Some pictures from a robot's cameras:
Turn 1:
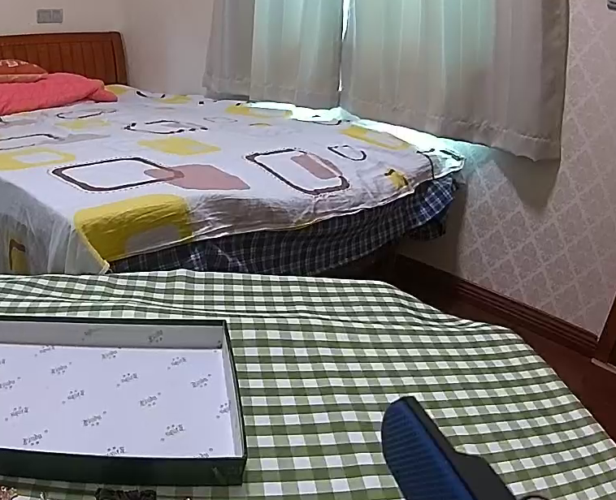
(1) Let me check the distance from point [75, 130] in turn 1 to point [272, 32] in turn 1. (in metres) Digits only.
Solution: 0.99
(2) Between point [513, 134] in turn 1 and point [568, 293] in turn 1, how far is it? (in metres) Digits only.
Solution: 0.57
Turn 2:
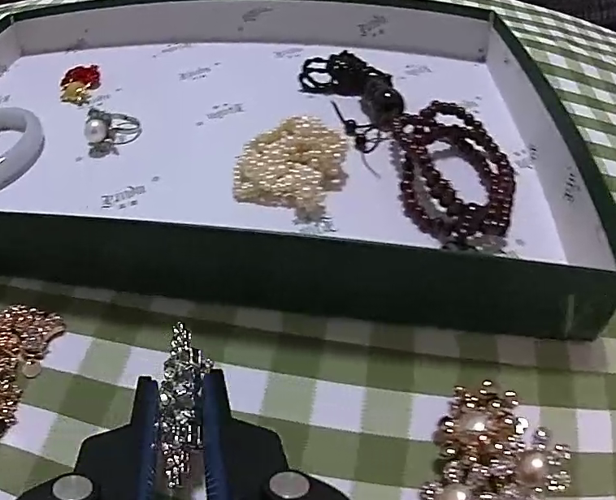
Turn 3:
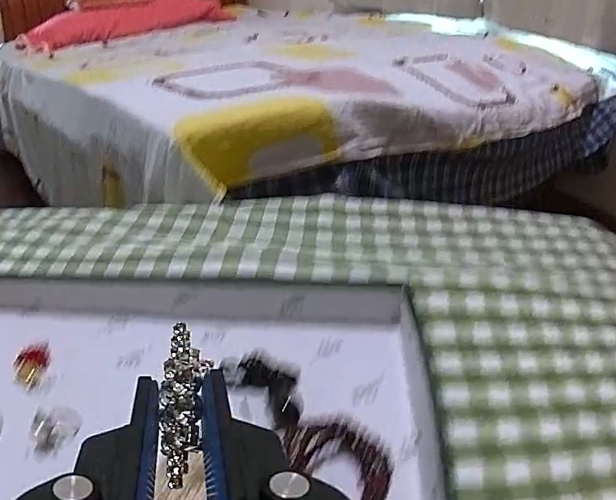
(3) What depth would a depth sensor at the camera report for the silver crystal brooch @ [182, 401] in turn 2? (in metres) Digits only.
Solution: 0.11
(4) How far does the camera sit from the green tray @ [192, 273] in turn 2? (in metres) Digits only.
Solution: 0.14
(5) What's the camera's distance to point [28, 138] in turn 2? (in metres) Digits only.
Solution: 0.20
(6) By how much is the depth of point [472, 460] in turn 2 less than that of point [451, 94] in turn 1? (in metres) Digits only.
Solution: 1.48
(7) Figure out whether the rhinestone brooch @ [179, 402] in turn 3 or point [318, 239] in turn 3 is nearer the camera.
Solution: rhinestone brooch @ [179, 402] in turn 3
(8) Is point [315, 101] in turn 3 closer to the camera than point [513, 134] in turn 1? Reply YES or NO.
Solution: YES
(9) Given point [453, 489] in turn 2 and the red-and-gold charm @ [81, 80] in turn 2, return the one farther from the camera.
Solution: red-and-gold charm @ [81, 80] in turn 2
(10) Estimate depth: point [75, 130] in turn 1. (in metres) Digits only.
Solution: 1.39
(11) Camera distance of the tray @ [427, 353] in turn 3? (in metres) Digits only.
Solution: 0.26
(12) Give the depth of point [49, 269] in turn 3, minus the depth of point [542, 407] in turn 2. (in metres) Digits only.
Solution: 0.25
